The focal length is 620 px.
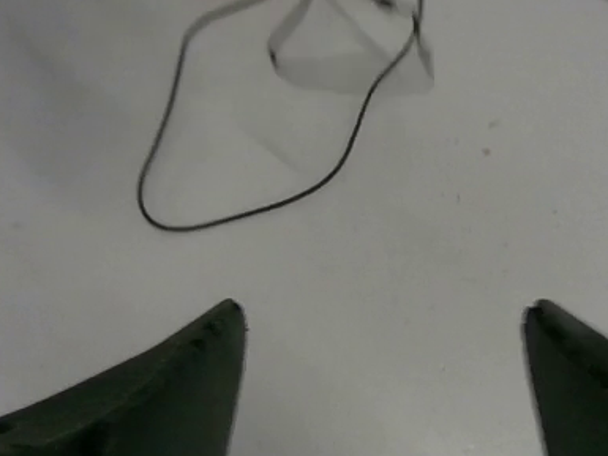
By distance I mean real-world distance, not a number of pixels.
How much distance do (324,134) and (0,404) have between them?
286 mm

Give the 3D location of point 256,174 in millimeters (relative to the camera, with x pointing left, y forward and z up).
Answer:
(35, 481, 41)

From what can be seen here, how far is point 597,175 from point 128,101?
1.235ft

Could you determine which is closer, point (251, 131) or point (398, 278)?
point (398, 278)

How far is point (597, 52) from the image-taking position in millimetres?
503

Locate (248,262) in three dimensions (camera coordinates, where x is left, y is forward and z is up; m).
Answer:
(0.038, 0.450, -0.025)

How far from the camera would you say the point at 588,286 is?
1.371ft

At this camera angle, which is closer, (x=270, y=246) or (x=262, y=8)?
(x=270, y=246)

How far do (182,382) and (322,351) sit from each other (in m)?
0.320

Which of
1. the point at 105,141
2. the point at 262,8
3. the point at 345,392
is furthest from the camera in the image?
the point at 262,8

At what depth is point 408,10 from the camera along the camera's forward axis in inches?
21.18

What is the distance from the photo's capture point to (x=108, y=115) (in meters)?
0.516

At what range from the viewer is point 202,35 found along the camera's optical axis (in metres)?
0.543

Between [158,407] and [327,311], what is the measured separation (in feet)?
1.110

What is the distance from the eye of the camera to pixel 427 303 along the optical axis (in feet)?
1.393

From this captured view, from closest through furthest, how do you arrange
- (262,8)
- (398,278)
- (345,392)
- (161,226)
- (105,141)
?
1. (345,392)
2. (398,278)
3. (161,226)
4. (105,141)
5. (262,8)

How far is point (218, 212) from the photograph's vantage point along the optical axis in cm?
46.9

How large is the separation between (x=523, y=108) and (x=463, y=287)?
0.544 ft

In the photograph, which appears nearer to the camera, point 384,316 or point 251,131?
point 384,316

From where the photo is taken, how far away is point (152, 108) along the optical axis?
51.5 cm

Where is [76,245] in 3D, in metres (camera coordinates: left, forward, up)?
(0.160, 0.468, -0.012)

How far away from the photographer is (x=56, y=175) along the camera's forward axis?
1.624 ft

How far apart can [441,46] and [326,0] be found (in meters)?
0.112
